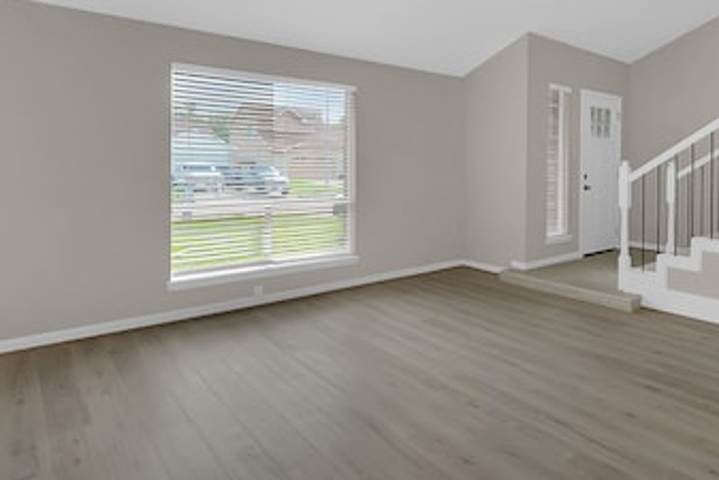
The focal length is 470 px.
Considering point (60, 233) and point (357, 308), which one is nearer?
point (60, 233)

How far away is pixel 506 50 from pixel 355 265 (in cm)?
300

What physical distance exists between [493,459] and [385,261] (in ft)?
10.5

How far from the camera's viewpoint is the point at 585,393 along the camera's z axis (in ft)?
8.99

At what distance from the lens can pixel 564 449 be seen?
2259mm

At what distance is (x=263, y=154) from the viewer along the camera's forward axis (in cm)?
432

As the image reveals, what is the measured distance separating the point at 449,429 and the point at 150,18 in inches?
139

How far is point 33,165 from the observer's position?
3.37 m

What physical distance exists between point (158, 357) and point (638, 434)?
287cm

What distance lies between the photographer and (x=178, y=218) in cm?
401

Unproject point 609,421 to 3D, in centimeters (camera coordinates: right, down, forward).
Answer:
(125, 86, 246)

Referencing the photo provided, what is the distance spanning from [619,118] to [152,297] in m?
6.06

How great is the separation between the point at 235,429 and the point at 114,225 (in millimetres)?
2031

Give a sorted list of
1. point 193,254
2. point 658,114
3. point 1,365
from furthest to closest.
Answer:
point 658,114
point 193,254
point 1,365

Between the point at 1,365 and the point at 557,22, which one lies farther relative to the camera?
the point at 557,22

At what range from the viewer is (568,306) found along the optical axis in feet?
14.1

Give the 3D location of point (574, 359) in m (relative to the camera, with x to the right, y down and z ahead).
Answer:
(1.43, 0.73, 3.18)

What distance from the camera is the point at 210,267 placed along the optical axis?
14.1ft

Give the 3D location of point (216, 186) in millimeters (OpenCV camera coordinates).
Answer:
(-1221, -523, 4127)

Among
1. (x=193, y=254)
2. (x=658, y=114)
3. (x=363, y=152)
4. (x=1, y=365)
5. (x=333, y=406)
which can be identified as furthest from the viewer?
(x=658, y=114)

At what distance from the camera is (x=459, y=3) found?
4045 millimetres

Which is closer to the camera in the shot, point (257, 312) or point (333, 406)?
point (333, 406)

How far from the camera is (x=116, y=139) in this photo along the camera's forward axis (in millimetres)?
3616
